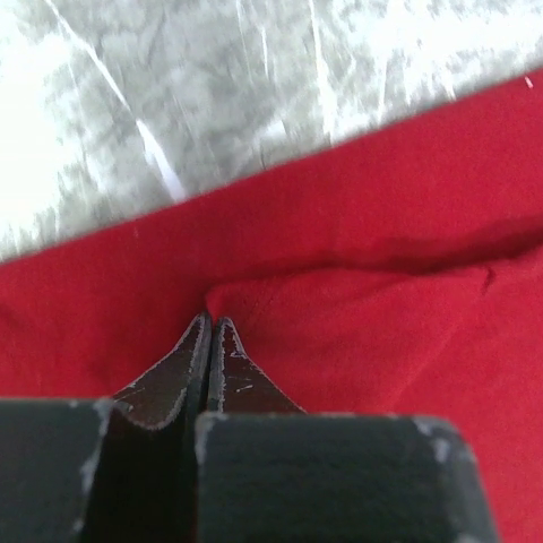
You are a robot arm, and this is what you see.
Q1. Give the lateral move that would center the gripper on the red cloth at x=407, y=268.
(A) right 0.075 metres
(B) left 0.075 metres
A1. A

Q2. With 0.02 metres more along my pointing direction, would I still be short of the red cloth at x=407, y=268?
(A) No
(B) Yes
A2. B

